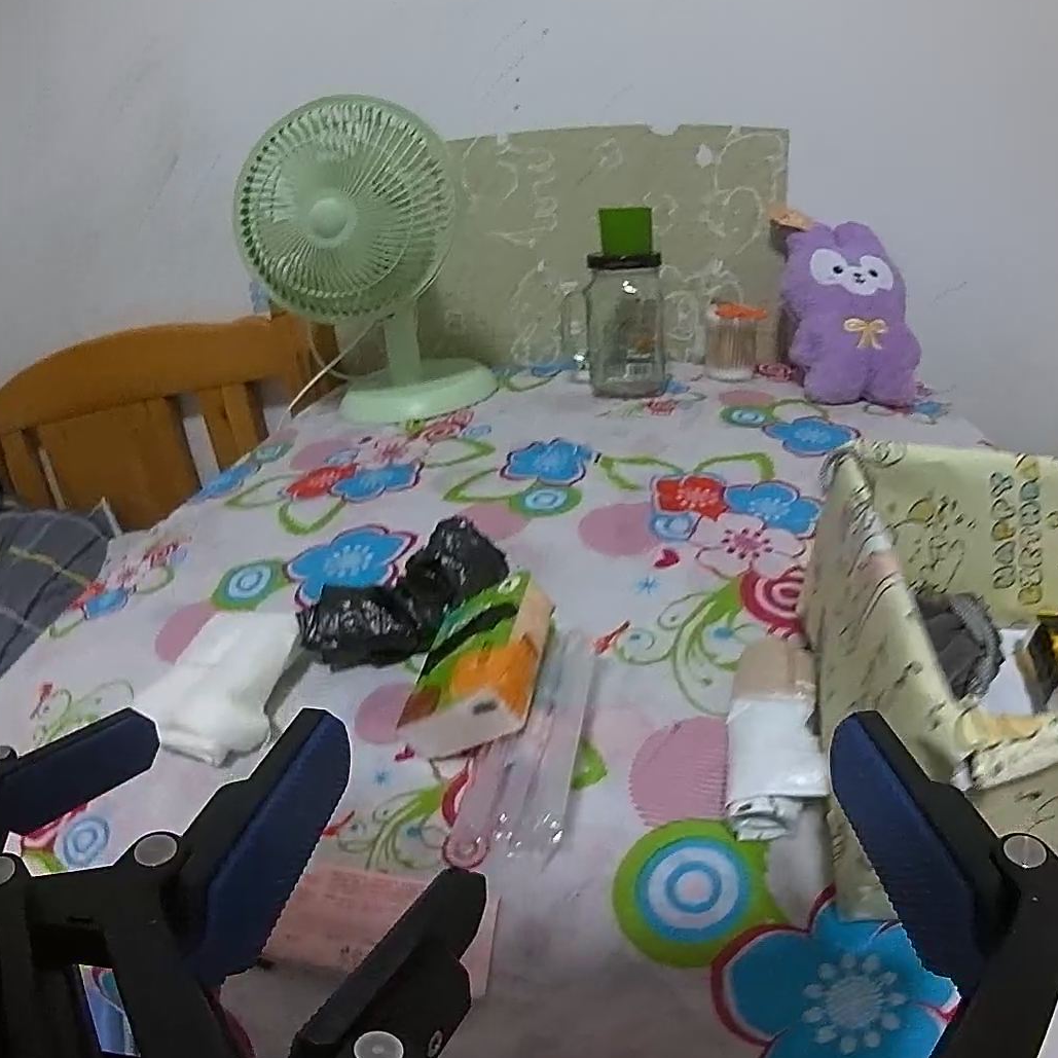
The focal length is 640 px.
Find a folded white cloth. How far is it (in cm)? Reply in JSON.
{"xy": [225, 692], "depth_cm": 23.7}
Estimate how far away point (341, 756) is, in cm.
10.7
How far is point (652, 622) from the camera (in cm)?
30.8
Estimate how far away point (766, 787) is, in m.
0.193
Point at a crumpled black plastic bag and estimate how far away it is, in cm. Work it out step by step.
Position in the image: (400, 610)
Opposite edges: (310, 656), (501, 549)
Apparent size = sqrt((501 - 310)^2 + (656 - 549)^2) = 219 px
Real size: about 10.7 cm
Distance = focal length * real size / apparent size = 640 * 10.7 / 219 = 31.3 cm
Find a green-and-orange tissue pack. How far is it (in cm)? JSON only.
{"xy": [482, 671], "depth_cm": 21.9}
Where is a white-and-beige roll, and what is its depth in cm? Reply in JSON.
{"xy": [770, 754], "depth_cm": 20.6}
